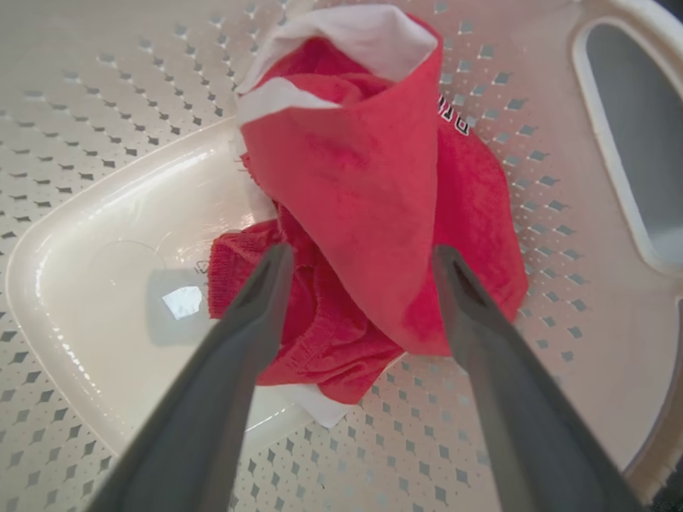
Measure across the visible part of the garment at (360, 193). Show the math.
Real size ≈ 15.6 cm
Edges: (210, 264), (478, 139)
Apparent size = √((478 - 210)² + (264 - 139)²) = 296 px
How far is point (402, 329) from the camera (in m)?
0.158
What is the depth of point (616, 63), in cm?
30.5
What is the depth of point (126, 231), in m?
0.219
